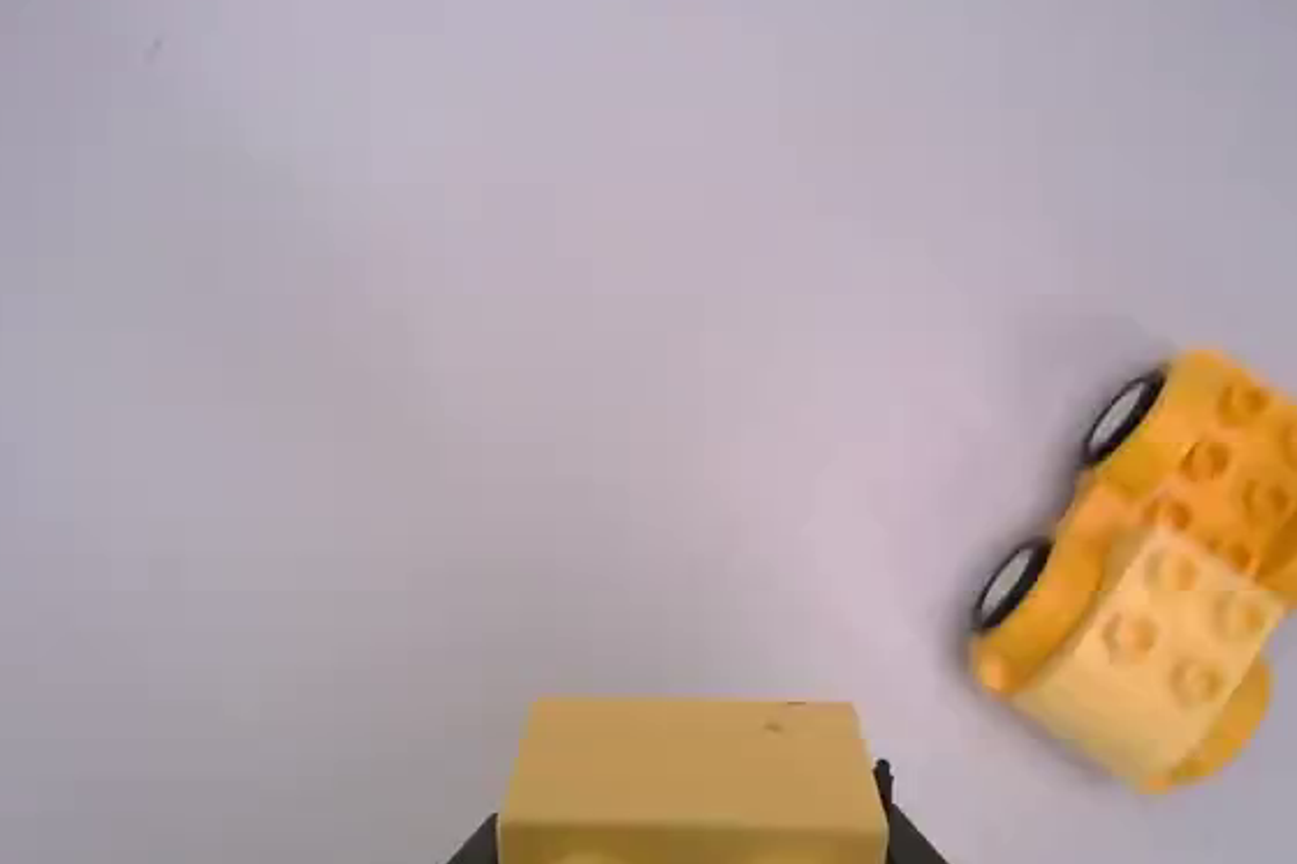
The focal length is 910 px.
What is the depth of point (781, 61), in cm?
24.0
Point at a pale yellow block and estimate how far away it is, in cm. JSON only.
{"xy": [1173, 631], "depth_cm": 18.7}
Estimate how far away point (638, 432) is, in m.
0.234
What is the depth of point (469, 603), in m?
0.232
